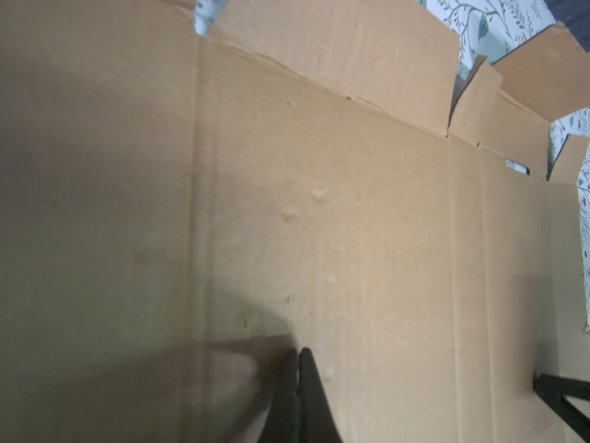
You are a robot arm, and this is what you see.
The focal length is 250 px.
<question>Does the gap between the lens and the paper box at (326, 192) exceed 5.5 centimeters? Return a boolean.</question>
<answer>True</answer>
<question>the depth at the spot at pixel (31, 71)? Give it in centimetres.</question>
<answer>6.7</answer>
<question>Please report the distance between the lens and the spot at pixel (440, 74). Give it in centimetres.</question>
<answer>15.0</answer>
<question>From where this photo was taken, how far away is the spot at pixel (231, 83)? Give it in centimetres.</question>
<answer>9.4</answer>
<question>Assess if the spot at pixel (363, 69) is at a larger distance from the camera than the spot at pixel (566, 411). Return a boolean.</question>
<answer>False</answer>
